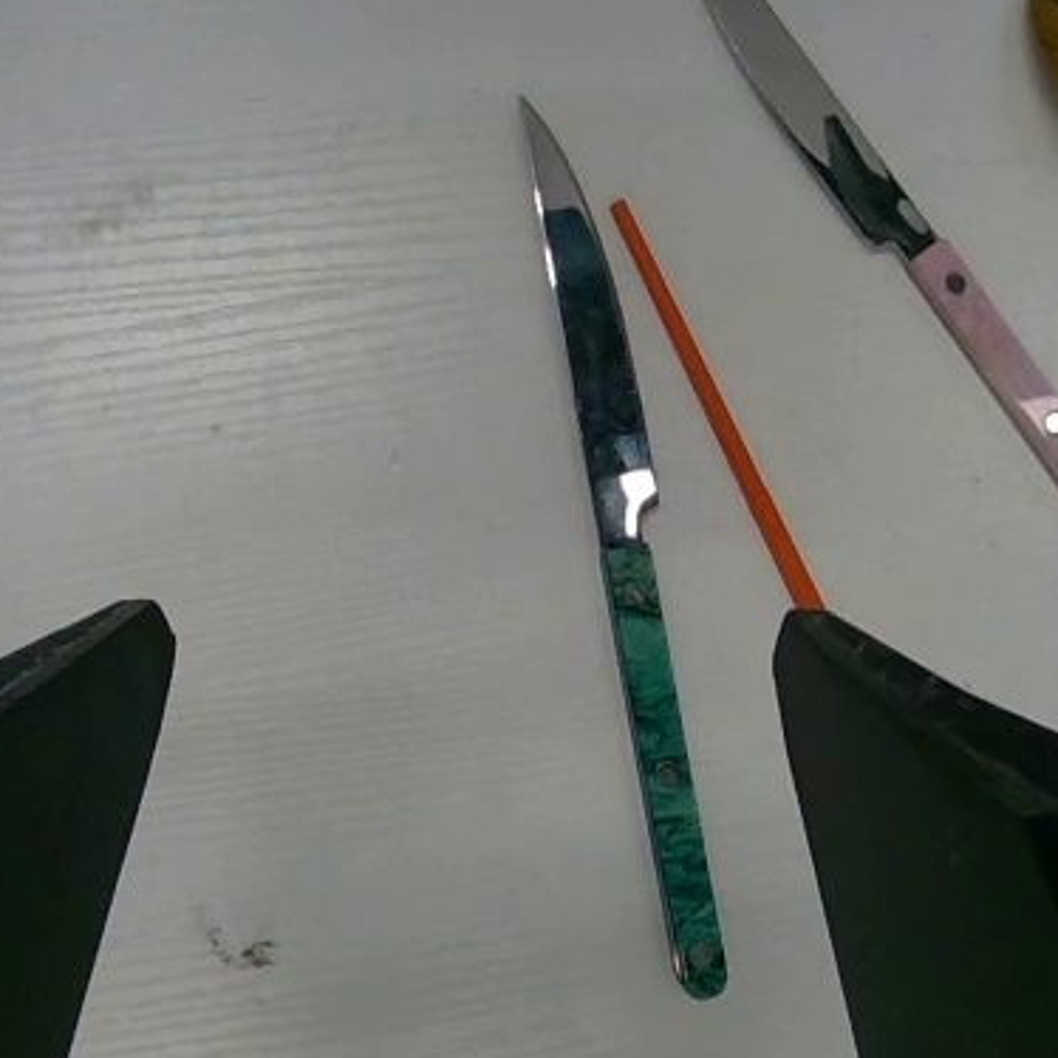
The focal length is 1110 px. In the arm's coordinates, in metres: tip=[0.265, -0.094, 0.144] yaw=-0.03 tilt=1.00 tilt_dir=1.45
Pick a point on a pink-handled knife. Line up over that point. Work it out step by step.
Pink-handled knife: at (765, 49)
Where the gripper would land: (422, 626)
Gap right in the picture ≈ 0.090 m
Gap up in the picture ≈ 0.156 m
Picture right, in the arm's axes = (cos(yaw), sin(yaw)) = (cos(-0.03), sin(-0.03)) = (1.000, -0.030)
Picture up, in the arm's axes = (-sin(yaw), cos(yaw)) = (0.030, 1.000)
Move = gap right × picture right + gap up × picture up = 0.090 × (1.000, -0.030) + 0.156 × (0.030, 1.000) = (0.095, 0.153) m
Target = tip + move = (0.265, -0.094) + (0.095, 0.153) = (0.360, 0.059) m
Distance to move = √(0.095² + 0.153²) = 0.180 m
Lined up before moving (within 0.02 m)? 0.180 ≥ 0.02, so no
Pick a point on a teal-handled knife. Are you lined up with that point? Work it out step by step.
Teal-handled knife: at (615, 437)
Where the gripper would land: (422, 626)
Gap right in the picture ≈ 0.048 m
Gap up in the picture ≈ 0.048 m
Picture right, in the arm's axes = (cos(yaw), sin(yaw)) = (cos(-0.03), sin(-0.03)) = (1.000, -0.030)
Picture up, in the arm's axes = (-sin(yaw), cos(yaw)) = (0.030, 1.000)
Move = gap right × picture right + gap up × picture up = 0.048 × (1.000, -0.030) + 0.048 × (0.030, 1.000) = (0.049, 0.047) m
Target = tip + move = (0.265, -0.094) + (0.049, 0.047) = (0.314, -0.047) m
Distance to move = √(0.049² + 0.047²) = 0.068 m
Lined up (within 0.02 m)? 0.068 ≥ 0.02, so no
